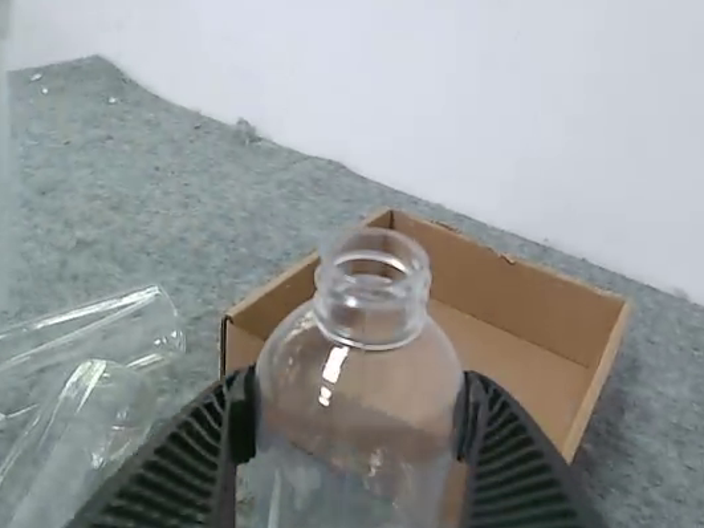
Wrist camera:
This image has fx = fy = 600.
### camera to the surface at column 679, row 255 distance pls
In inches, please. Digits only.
17.4

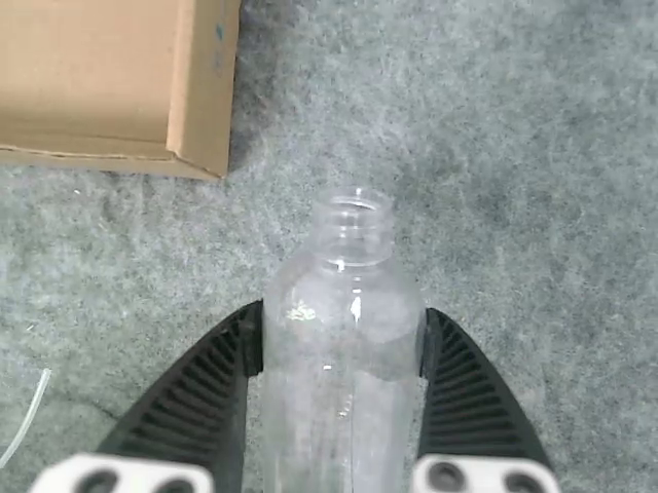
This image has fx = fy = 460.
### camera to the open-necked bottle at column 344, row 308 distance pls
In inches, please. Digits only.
5.1

